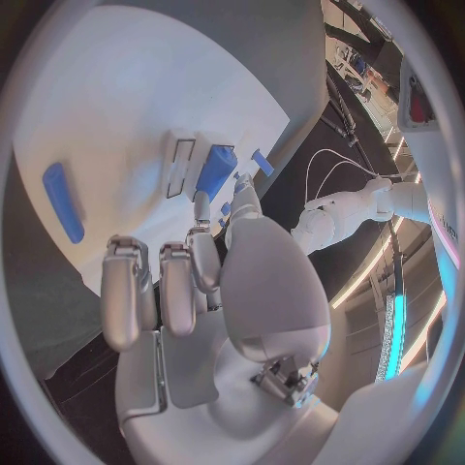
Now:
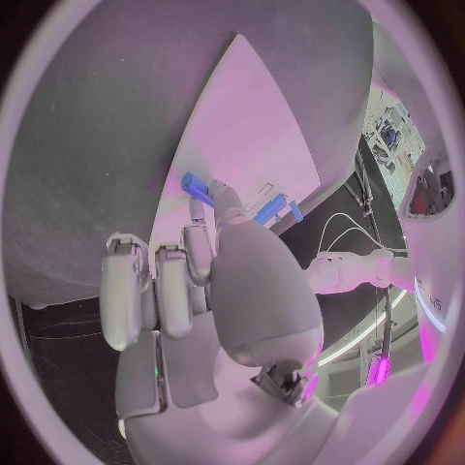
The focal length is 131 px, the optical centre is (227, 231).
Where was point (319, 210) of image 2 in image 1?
[298, 155]
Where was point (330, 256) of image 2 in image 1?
[321, 203]
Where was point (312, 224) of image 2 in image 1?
[292, 172]
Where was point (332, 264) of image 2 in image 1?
[325, 213]
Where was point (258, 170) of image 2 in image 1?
[155, 132]
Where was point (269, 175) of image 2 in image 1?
[186, 129]
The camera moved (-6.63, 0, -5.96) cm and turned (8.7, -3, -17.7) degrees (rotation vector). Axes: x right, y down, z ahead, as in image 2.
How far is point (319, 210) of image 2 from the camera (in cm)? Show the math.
In image 1: (298, 155)
Lens distortion: too large to triangulate
Depth ≈ 64.6 cm
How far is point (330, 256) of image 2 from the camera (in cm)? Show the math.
In image 1: (321, 203)
Lens distortion: too large to triangulate
Depth ≈ 35.1 cm
